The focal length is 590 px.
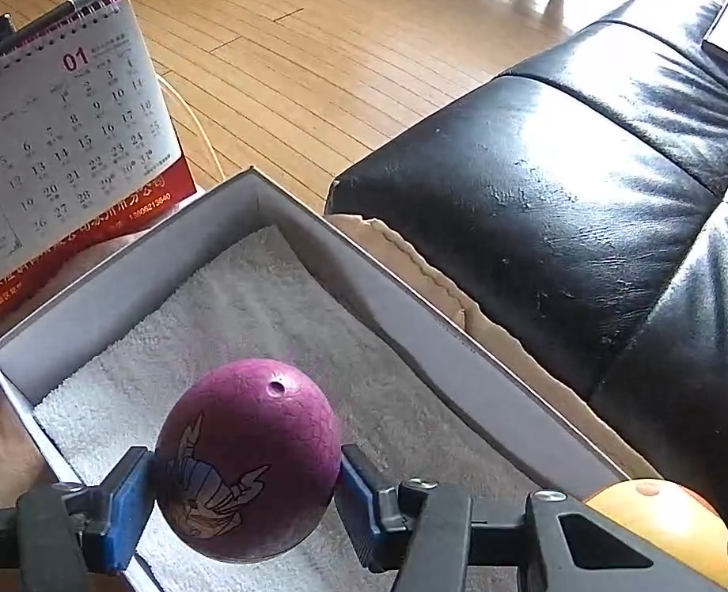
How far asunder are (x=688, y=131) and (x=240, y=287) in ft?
1.550

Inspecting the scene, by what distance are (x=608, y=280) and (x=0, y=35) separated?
0.518 m

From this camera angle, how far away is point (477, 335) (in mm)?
390

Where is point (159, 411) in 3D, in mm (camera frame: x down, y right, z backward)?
(73, -128, -351)

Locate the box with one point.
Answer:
(418, 291)

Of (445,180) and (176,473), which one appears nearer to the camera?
(176,473)

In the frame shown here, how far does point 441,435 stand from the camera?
1.132ft

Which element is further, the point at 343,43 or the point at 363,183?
the point at 343,43

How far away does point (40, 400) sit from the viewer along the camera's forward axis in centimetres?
32.0

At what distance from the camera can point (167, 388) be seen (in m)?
0.355

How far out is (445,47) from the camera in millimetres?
1229

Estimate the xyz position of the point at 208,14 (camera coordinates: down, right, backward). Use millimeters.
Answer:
(-698, -353, -1297)

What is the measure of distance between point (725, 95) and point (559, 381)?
0.482 meters

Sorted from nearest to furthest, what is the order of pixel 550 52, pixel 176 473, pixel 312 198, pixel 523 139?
pixel 176 473
pixel 523 139
pixel 550 52
pixel 312 198

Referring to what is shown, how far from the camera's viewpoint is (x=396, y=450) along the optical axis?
342 mm

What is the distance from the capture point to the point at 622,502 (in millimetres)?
149

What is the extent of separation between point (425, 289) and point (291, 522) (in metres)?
0.299

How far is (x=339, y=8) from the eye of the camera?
132.3 centimetres
